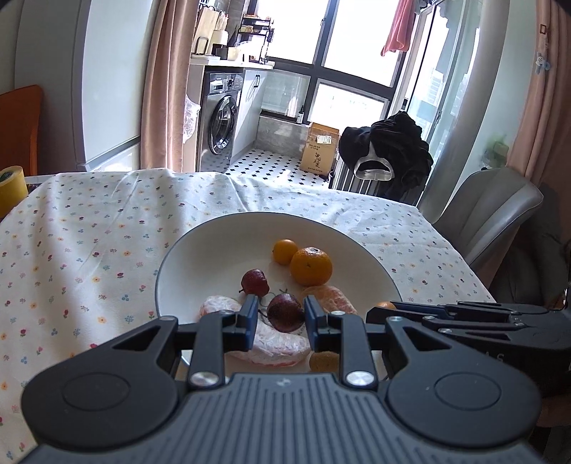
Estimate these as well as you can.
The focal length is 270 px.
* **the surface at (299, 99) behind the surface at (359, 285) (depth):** 223.1 centimetres
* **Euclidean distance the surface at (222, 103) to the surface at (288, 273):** 162.1 centimetres
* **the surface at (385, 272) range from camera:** 24.6 centimetres
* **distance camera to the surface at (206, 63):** 118.1 centimetres
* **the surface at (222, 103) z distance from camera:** 154.3 centimetres
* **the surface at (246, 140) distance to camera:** 239.9 centimetres
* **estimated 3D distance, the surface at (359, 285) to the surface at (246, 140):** 239.7 centimetres
